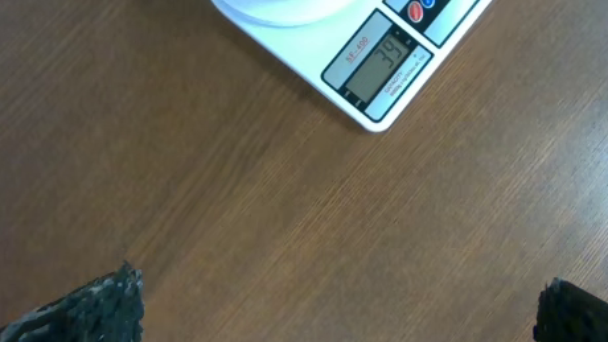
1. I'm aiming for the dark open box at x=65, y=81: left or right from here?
no dark open box visible
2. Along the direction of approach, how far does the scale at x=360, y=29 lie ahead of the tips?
around 25.3 centimetres
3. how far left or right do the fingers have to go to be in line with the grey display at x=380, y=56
right by 2.5 centimetres
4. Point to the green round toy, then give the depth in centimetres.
not found
